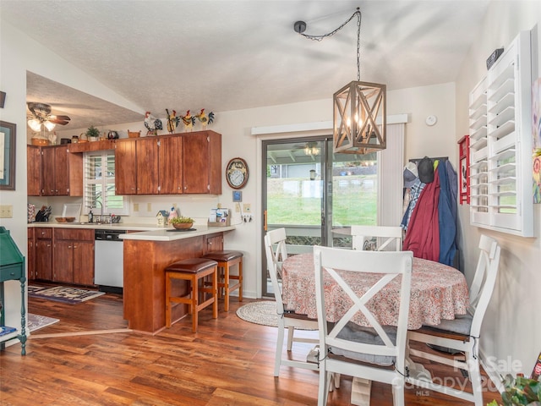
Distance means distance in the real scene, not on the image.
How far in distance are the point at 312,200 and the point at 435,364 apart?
210 centimetres

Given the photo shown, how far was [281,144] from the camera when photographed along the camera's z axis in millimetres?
3875

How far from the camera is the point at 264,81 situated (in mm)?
3377

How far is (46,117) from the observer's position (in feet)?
11.7

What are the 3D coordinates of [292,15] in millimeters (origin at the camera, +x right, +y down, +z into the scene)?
(182, -1520, 2406)

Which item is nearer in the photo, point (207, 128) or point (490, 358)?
point (490, 358)

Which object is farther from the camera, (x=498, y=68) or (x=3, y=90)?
(x=3, y=90)

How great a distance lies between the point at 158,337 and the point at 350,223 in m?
2.40

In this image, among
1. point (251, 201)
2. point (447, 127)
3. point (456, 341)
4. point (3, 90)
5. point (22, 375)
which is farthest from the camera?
point (251, 201)

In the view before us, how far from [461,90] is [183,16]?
2667mm

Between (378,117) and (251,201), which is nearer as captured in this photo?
(378,117)

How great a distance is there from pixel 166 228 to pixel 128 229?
658 millimetres

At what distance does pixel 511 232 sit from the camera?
1.70 m

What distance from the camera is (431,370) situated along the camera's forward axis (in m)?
2.21

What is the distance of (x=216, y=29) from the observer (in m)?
2.61

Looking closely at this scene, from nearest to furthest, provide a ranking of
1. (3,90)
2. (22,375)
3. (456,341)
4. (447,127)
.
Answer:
(456,341)
(22,375)
(3,90)
(447,127)

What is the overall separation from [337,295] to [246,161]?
8.69ft

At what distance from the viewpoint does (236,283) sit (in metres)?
4.05

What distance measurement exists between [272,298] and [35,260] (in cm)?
369

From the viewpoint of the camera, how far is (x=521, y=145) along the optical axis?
1591mm

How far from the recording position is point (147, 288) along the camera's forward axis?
2838 mm

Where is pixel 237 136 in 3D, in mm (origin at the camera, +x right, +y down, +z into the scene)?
(-444, -905, 4043)

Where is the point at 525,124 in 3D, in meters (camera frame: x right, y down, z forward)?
(1.35, -0.42, 1.57)
